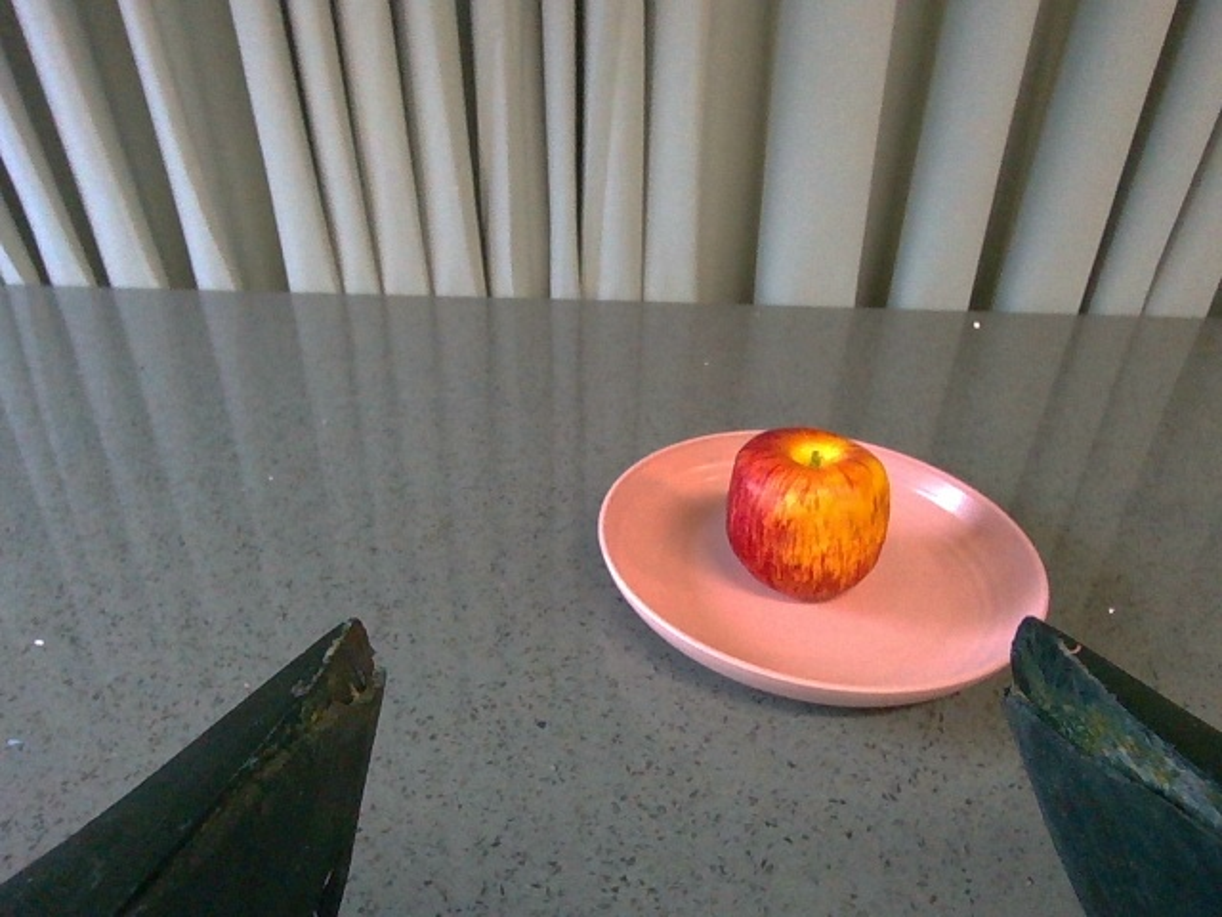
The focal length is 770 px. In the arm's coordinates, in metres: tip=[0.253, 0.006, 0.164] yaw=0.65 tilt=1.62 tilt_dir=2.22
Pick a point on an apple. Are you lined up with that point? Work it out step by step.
Apple: pixel (808, 507)
Going straight down, the gripper lands: below the image
Gap right in the image: about 0.075 m
Gap up in the image: about 0.183 m
Image right, in the arm's axes = (cos(yaw), sin(yaw)) = (cos(0.65), sin(0.65)) = (0.796, 0.605)
Image up, in the arm's axes = (-sin(yaw), cos(yaw)) = (-0.605, 0.796)
Move = gap right * image right + gap up * image up = 0.075 * (0.796, 0.605) + 0.183 * (-0.605, 0.796) = (-0.051, 0.191) m
Target = tip + move = (0.253, 0.006) + (-0.051, 0.191) = (0.202, 0.197) m
Distance to move = sqrt((-0.051)^2 + 0.191^2) = 0.198 m
Lined up (within 0.02 m)? 0.198 >= 0.02, so no
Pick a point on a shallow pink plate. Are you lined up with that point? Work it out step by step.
Shallow pink plate: pixel (923, 629)
Going straight down, the gripper lands: below the image
Gap right in the image: about 0.131 m
Gap up in the image: about 0.176 m
Image right, in the arm's axes = (cos(yaw), sin(yaw)) = (cos(0.65), sin(0.65)) = (0.796, 0.605)
Image up, in the arm's axes = (-sin(yaw), cos(yaw)) = (-0.605, 0.796)
Move = gap right * image right + gap up * image up = 0.131 * (0.796, 0.605) + 0.176 * (-0.605, 0.796) = (-0.002, 0.219) m
Target = tip + move = (0.253, 0.006) + (-0.002, 0.219) = (0.251, 0.225) m
Distance to move = sqrt((-0.002)^2 + 0.219^2) = 0.219 m
Lined up (within 0.02 m)? 0.219 >= 0.02, so no
